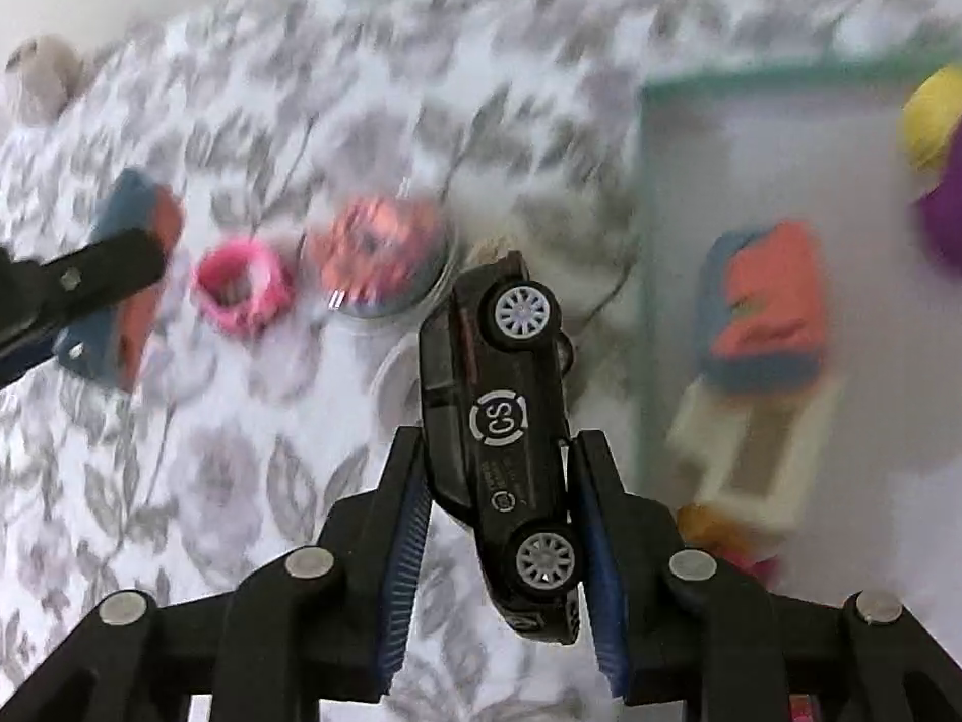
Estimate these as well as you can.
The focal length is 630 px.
Prompt: the black toy car, width
Report lengths in mm. Reply in plain English.
Response: I'd say 25mm.

Prompt: I want to know how far the black toy car is from the camera. Report lengths in mm. Reply in plain English.
Response: That's 108mm.

